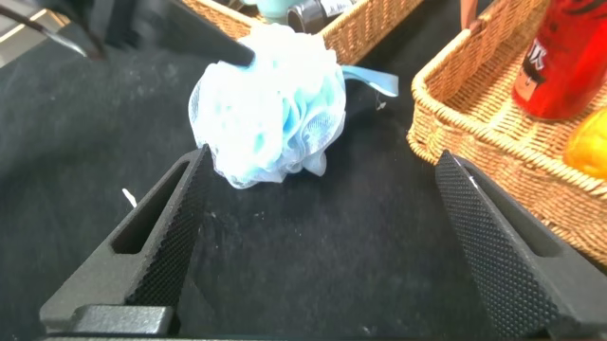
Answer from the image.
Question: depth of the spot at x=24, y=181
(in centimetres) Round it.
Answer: roughly 38 centimetres

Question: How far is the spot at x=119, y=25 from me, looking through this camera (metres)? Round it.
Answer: roughly 0.17 metres

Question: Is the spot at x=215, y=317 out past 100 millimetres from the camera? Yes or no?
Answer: yes

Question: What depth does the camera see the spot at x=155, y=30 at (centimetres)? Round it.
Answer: roughly 18 centimetres

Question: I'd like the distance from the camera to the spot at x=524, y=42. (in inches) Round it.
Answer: roughly 12 inches

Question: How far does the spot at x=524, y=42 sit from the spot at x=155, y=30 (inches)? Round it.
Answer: roughly 14 inches

